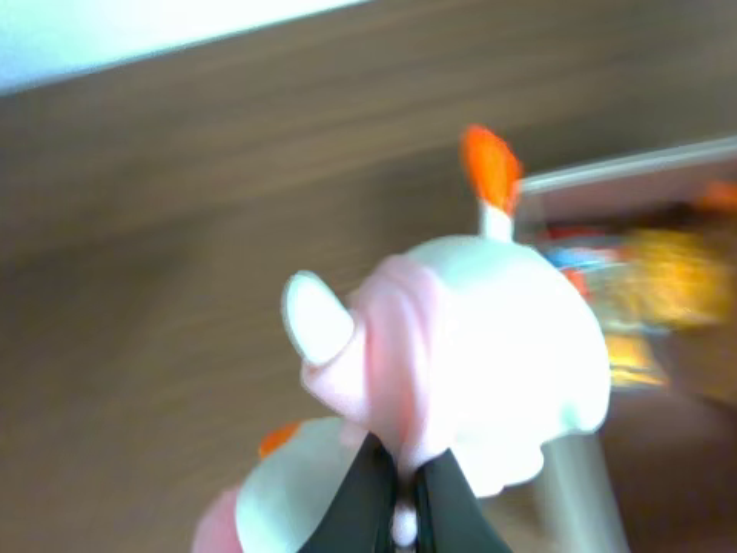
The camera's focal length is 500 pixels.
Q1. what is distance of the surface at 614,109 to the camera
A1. The camera sees the surface at 614,109 at a depth of 361 millimetres.

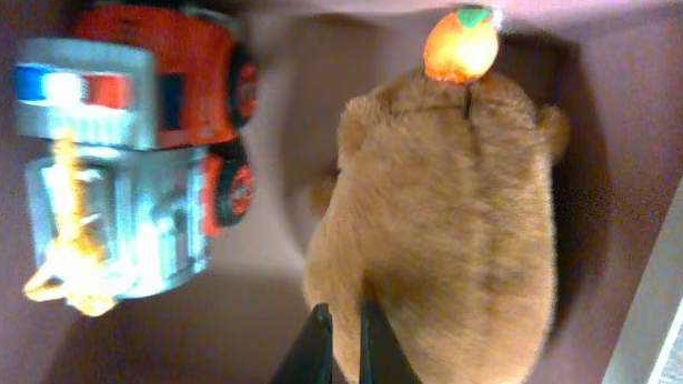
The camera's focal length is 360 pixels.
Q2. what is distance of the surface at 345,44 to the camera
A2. The camera sees the surface at 345,44 at a depth of 161 millimetres.

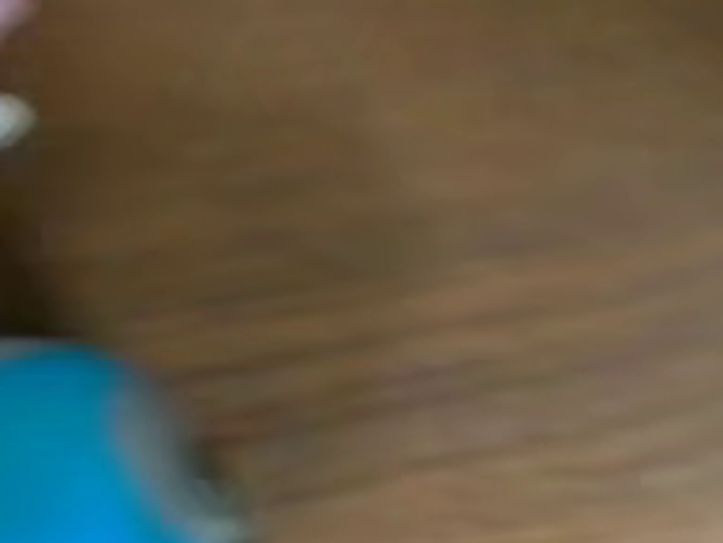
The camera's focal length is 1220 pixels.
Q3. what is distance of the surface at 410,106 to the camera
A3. The camera sees the surface at 410,106 at a depth of 187 millimetres.

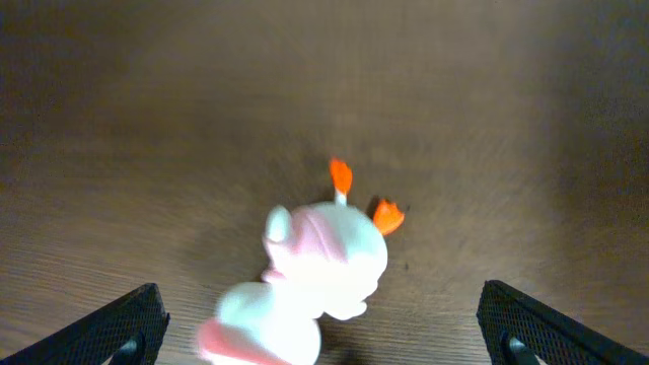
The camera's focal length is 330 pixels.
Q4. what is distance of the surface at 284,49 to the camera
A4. The camera sees the surface at 284,49 at a depth of 219 millimetres.

